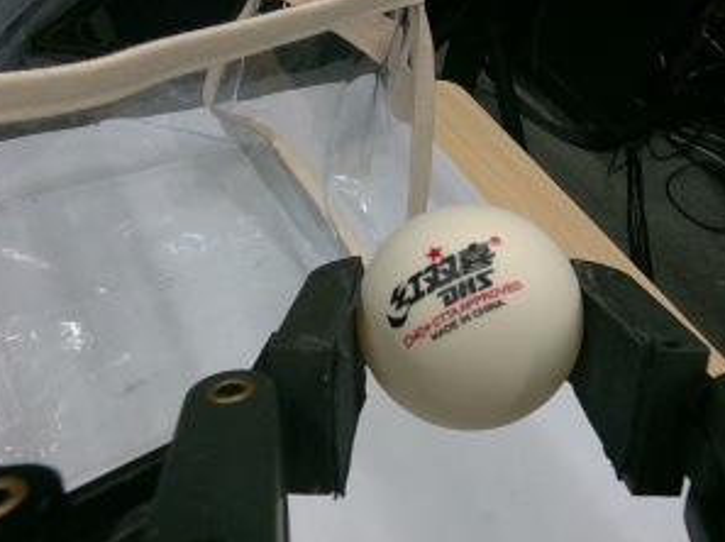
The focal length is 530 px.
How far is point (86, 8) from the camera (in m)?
0.302
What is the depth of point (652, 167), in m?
1.576
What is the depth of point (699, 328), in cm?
123.5
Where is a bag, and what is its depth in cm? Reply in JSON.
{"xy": [140, 181], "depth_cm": 38.0}
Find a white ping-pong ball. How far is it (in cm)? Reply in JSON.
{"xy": [469, 313], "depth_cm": 8.4}
